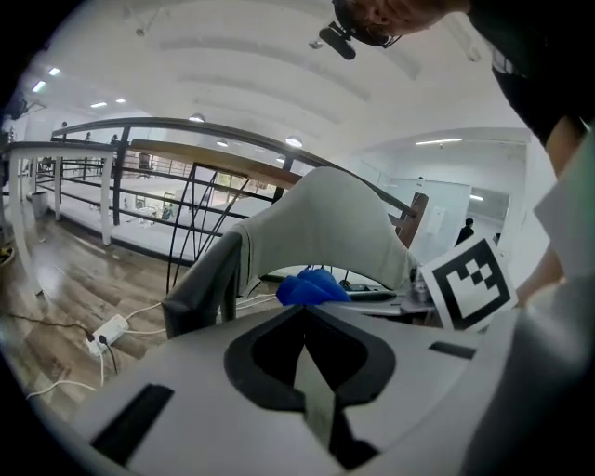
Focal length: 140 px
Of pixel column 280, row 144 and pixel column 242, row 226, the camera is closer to pixel column 242, row 226.
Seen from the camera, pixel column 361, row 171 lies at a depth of 369 centimeters.
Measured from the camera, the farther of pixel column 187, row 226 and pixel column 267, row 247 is pixel column 187, row 226.
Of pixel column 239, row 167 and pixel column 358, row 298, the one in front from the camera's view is pixel column 358, row 298.
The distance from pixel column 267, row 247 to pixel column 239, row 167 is 24 centimeters.
